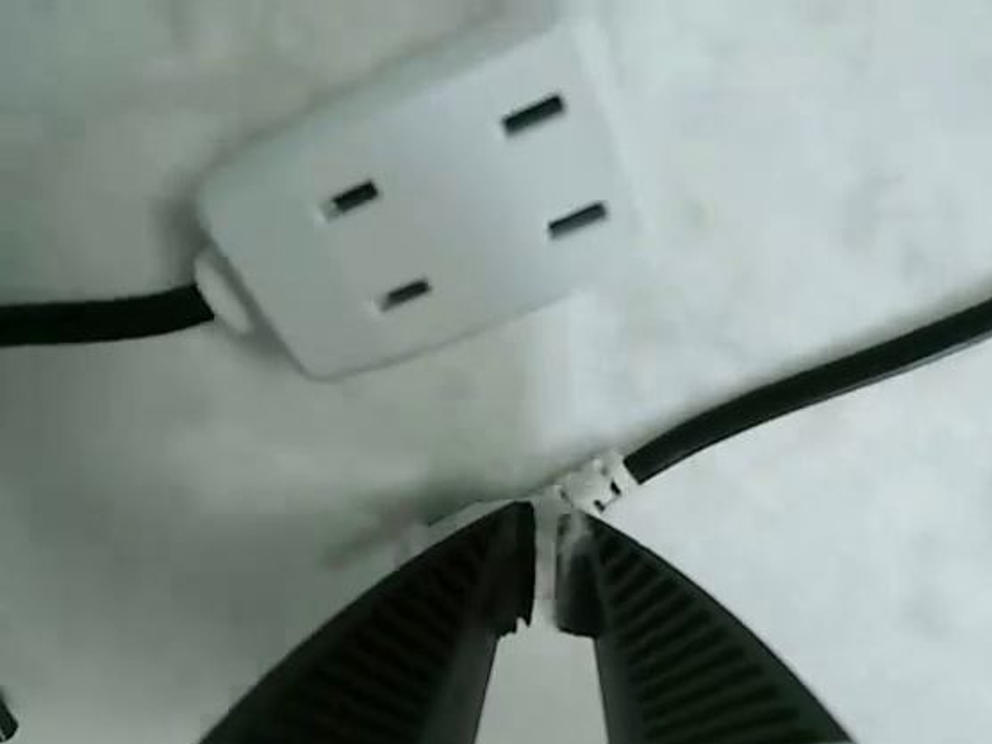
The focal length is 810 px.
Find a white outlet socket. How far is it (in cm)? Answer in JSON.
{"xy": [421, 197], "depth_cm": 10.4}
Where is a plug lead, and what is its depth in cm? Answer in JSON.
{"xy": [891, 357], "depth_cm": 12.7}
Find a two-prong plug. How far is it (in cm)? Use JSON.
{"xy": [593, 479], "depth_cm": 13.8}
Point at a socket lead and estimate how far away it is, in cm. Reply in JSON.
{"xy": [90, 318], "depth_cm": 12.1}
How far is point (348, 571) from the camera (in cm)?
15.0
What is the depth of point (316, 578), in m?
0.151
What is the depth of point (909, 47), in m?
0.105
